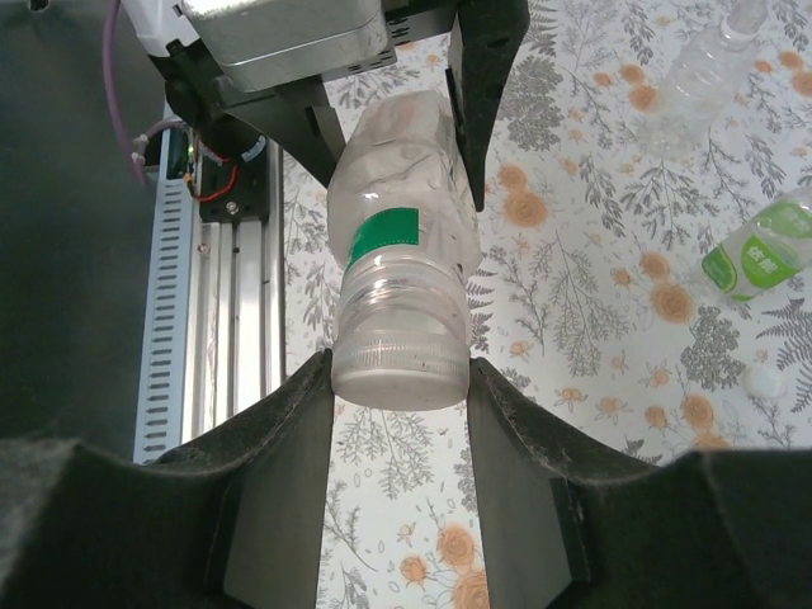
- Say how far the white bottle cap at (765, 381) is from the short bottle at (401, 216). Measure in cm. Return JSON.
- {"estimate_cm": 45.3}
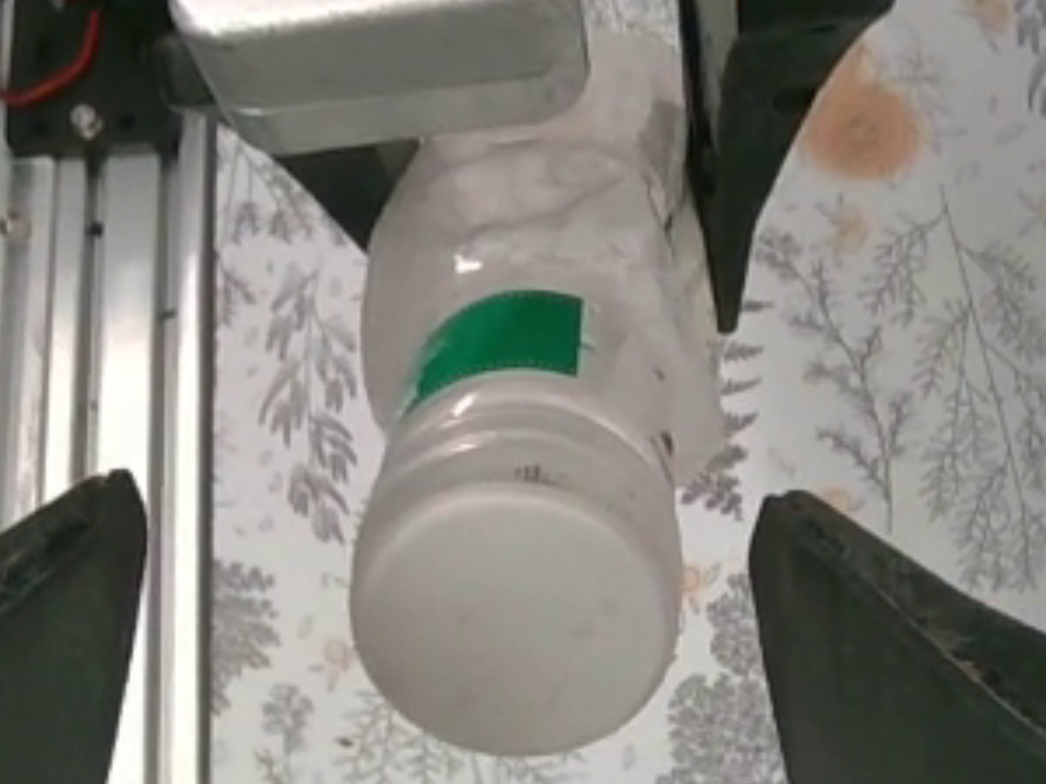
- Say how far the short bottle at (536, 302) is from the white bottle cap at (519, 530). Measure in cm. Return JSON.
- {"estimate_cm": 5.1}
